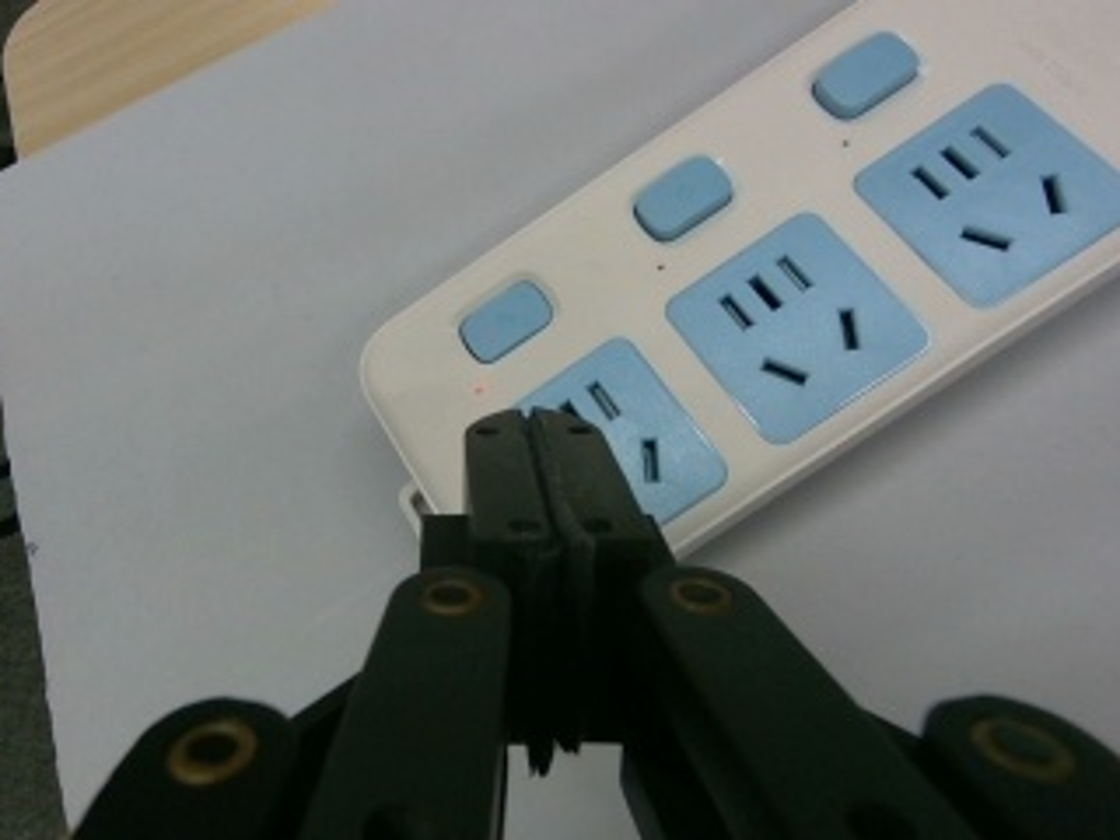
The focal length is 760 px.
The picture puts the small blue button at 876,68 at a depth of 6 in.
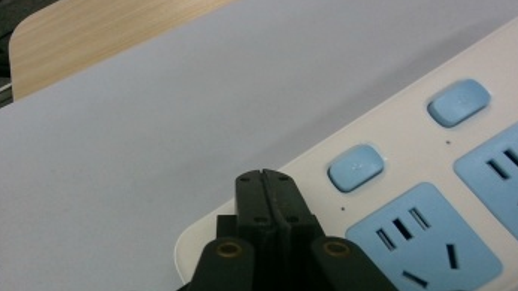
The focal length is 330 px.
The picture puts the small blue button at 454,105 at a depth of 4 in.
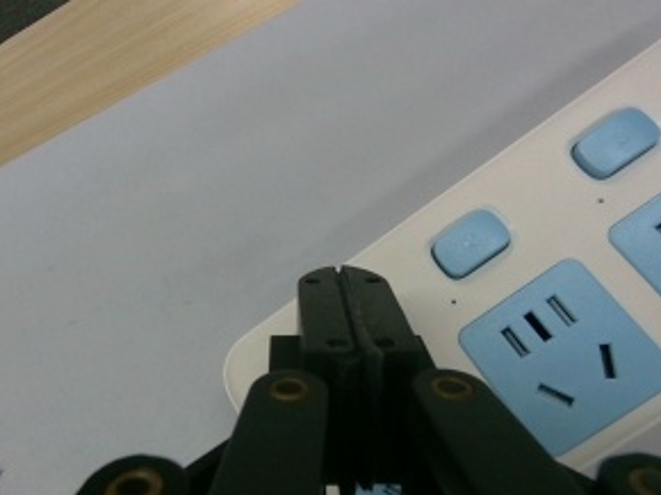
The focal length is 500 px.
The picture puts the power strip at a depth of 5 in.
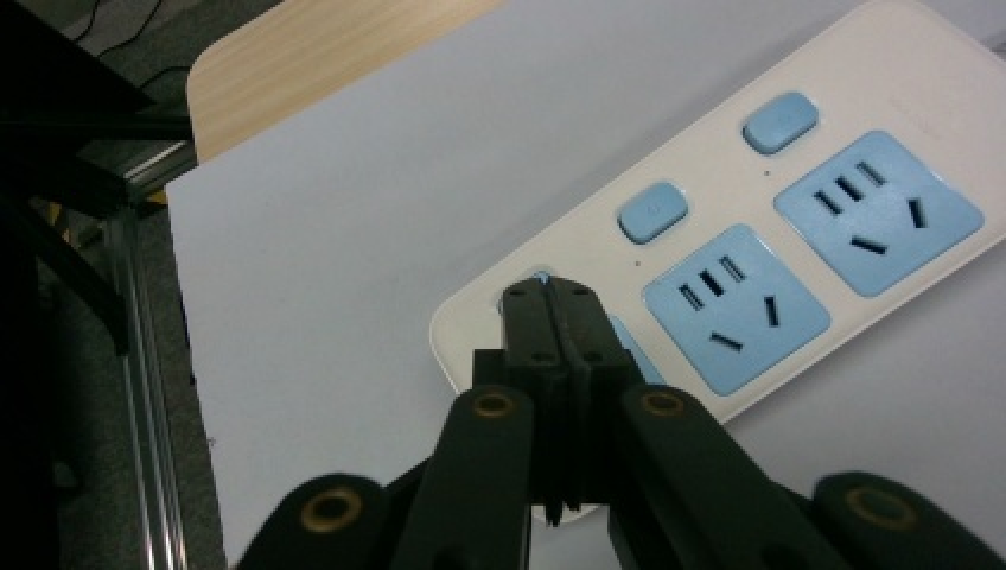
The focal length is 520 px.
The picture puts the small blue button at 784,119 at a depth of 5 in.
